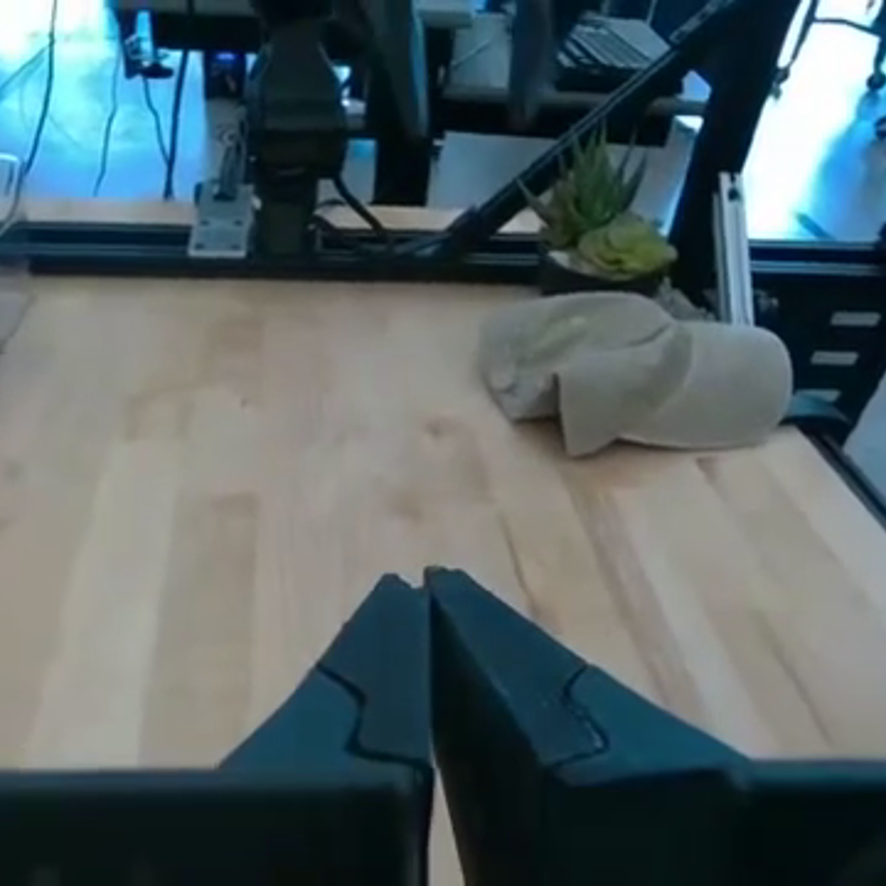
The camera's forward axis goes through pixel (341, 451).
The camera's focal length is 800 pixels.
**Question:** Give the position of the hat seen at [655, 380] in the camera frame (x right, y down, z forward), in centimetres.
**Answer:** (20.3, -4.6, 51.3)

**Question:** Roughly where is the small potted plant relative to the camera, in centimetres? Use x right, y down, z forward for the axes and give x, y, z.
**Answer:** (21.0, -15.3, 61.7)

